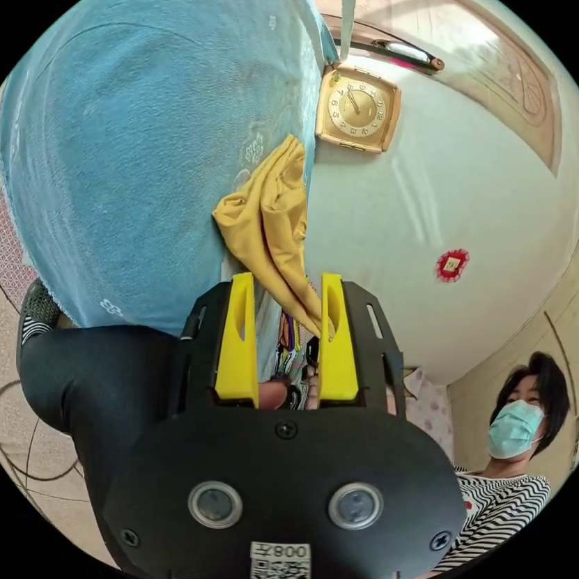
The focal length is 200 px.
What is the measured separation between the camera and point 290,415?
52 millimetres

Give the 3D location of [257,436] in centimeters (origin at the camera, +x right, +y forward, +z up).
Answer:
(-0.9, 4.6, -4.2)

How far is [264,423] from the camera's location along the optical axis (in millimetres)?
49

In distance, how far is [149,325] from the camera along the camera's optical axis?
0.144 metres

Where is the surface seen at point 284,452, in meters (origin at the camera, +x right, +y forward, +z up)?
(-0.001, 0.043, -0.045)

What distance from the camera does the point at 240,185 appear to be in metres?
0.203

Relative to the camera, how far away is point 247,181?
216mm

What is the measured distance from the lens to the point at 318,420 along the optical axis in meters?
0.050

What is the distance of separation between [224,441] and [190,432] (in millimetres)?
11

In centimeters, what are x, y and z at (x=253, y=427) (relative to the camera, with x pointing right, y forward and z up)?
(-1.0, 4.8, -4.0)

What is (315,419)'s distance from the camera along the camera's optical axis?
5.0 centimetres

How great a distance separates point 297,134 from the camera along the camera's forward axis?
43.8 centimetres

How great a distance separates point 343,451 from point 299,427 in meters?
0.014

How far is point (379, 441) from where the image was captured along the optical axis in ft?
0.144

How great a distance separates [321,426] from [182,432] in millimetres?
42

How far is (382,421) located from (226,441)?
0.154 ft
